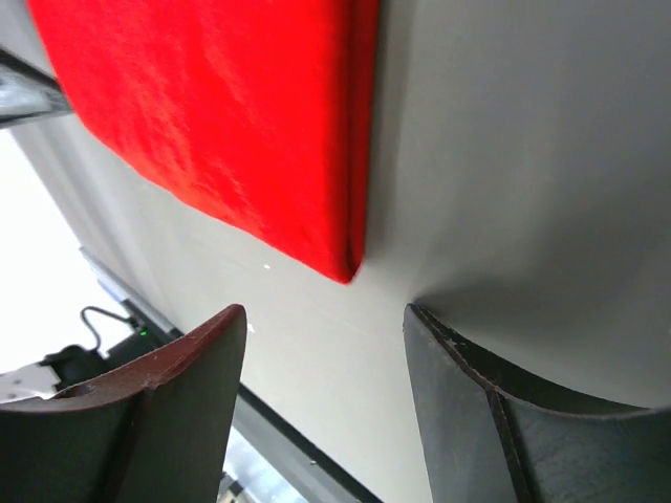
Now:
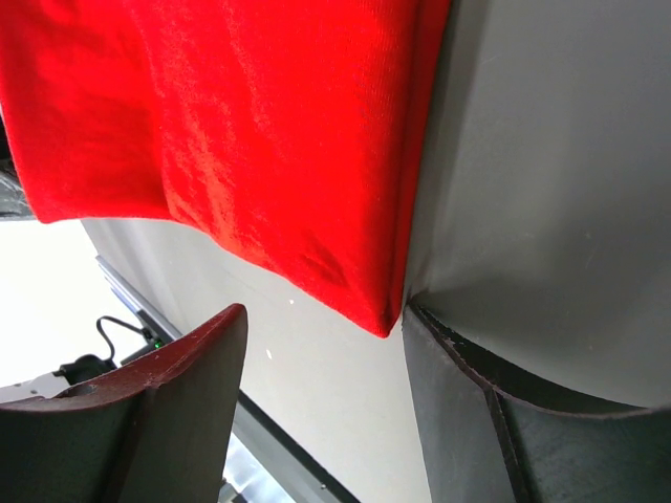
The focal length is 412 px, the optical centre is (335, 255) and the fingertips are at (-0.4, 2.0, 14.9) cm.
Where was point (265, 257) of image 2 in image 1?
[224, 208]
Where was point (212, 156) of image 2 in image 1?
[167, 100]
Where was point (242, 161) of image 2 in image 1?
[196, 103]
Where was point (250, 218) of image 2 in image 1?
[205, 165]
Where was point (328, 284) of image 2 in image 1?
[291, 235]
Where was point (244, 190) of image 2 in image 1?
[201, 137]
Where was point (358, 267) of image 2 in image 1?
[318, 213]
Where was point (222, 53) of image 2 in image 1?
out of view
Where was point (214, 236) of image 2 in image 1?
[173, 190]
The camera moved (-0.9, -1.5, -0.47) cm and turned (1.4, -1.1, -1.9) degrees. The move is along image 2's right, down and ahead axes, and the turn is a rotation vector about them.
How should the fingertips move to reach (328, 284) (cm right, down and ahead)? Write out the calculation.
Same point in image 1: (291, 235)
Lens distortion: small
Corrected for the turn = (291, 235) rotated by (-1.4, 1.1, 1.9) degrees = (300, 244)
Parallax in y = 244 - 284 = -40 px
Pixels from centre = 244 - 255 = -11 px
Depth = (focal length * move down - pixels from centre * move ahead) / parallax = (412 * (-1.5) - (-11) * (-0.47)) / (-40) = (-618 - 5.17) / (-40) = -623.17 / (-40) = 15.6 cm
Right of the camera = (x - centre x) * depth / focal length = (328 - 335) * 15.6 / 412 = -0.3 cm
Down from the camera = (y - centre y) * depth / focal length = (284 - 255) * 15.6 / 412 = 1.1 cm
Offset = (right, down, depth) - fingertips = (-0.3, 1.1, 15.6) - (-0.4, 2.0, 14.9) = (0.1, -0.9, 0.7) cm
Would the fingertips close on that exact spot? maybe
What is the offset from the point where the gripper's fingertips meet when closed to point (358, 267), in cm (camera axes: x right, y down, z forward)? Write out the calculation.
Same point in image 1: (318, 213)
Lens distortion: small
Corrected for the turn = (318, 213) rotated by (-1.4, 1.1, 1.9) degrees = (327, 223)
Parallax in y = 223 - 267 = -44 px
Pixels from centre = 223 - 255 = -32 px
Depth = (focal length * move down - pixels from centre * move ahead) / parallax = (412 * (-1.5) - (-32) * (-0.47)) / (-44) = (-618 - 15.04) / (-44) = -633.04 / (-44) = 14.4 cm
Right of the camera = (x - centre x) * depth / focal length = (358 - 335) * 14.4 / 412 = 0.8 cm
Down from the camera = (y - centre y) * depth / focal length = (267 - 255) * 14.4 / 412 = 0.4 cm
Offset = (right, down, depth) - fingertips = (0.8, 0.4, 14.4) - (-0.4, 2.0, 14.9) = (1.2, -1.6, -0.5) cm
Would the fingertips close on that exact spot? maybe
